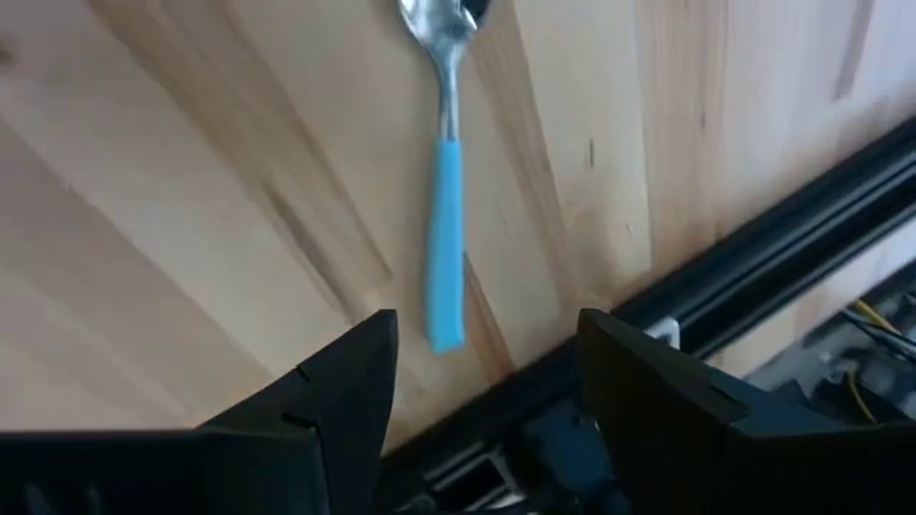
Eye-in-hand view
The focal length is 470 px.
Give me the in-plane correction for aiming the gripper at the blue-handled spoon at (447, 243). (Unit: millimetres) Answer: That's 14 millimetres left and 2 millimetres up.
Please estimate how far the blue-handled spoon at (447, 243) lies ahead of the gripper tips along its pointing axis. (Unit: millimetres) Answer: 62 millimetres more.
